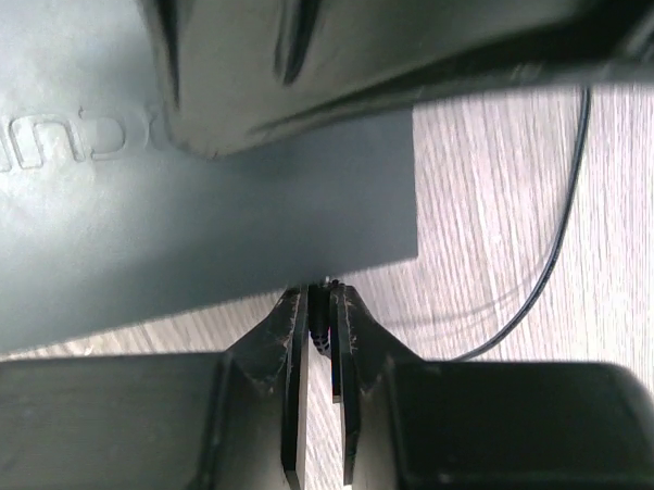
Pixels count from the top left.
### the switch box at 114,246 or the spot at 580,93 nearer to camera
The switch box at 114,246.

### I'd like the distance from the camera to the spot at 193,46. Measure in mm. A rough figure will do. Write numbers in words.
Seventy-three millimetres.

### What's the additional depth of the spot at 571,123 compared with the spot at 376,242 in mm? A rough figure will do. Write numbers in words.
Forty-four millimetres.

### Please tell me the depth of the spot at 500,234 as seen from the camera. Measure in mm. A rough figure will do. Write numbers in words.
One hundred seventy-seven millimetres.

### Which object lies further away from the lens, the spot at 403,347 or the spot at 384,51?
The spot at 403,347.

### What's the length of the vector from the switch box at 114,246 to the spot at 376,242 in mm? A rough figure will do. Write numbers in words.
Seventy-two millimetres.

